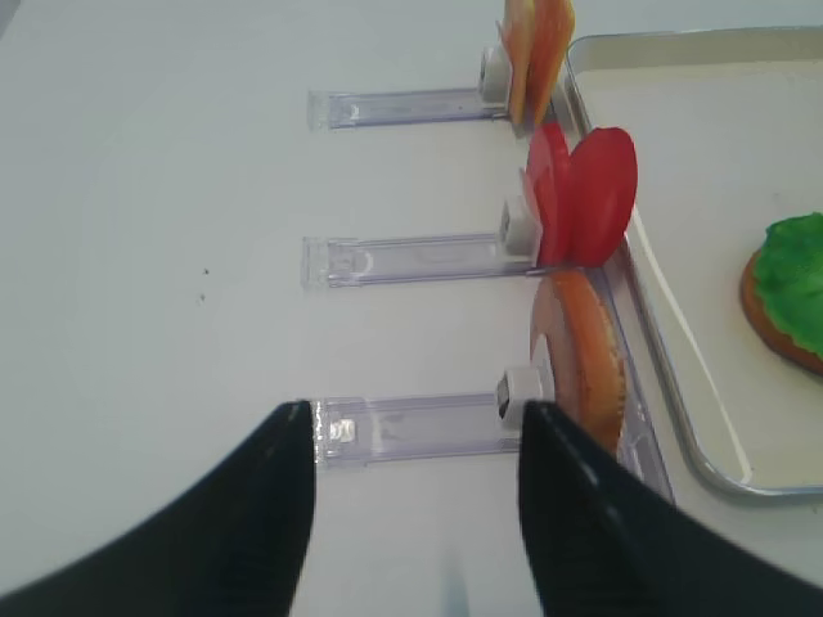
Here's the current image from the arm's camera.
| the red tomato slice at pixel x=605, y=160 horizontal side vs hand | right |
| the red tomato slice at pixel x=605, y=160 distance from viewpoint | 0.34 m |
